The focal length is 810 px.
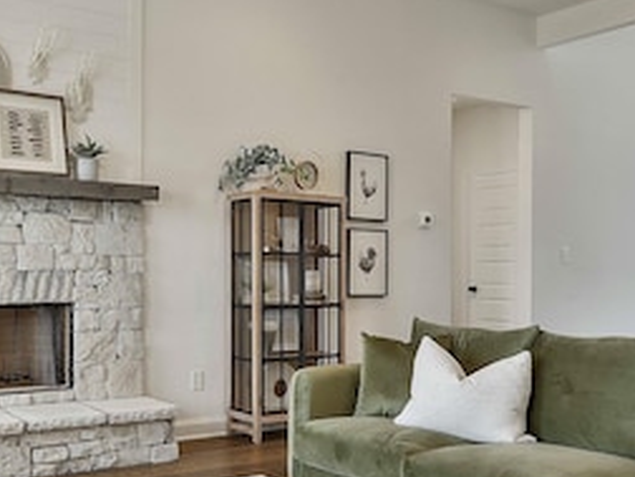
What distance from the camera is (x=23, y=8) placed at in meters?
4.29

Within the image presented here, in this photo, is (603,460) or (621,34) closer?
(603,460)

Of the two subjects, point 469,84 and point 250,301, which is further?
point 469,84

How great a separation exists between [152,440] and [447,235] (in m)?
3.10

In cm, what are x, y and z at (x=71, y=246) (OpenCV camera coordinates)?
(-139, 4, 439)

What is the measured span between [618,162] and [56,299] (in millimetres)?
5171

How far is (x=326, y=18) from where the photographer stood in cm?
575

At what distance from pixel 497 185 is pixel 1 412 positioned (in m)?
4.72

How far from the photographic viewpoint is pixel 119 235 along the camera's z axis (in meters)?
4.59

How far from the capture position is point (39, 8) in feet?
14.3

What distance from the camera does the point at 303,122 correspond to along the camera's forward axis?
5606mm

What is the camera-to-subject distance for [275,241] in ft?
17.2

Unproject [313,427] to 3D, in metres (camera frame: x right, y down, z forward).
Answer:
(-0.03, 0.78, 3.34)

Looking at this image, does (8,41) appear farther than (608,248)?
No

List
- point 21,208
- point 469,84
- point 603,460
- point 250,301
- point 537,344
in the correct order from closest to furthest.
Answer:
point 603,460 → point 537,344 → point 21,208 → point 250,301 → point 469,84

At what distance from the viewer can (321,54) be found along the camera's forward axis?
572 centimetres

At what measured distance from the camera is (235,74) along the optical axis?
5.24m

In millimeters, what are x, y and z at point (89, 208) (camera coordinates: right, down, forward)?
(-1313, -177, 4480)

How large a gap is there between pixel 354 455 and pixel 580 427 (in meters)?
0.79

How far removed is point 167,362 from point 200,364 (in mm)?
237

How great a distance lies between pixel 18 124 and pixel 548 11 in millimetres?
4606

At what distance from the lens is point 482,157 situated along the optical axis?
7.40 metres

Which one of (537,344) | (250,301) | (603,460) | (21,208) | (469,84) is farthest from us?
(469,84)
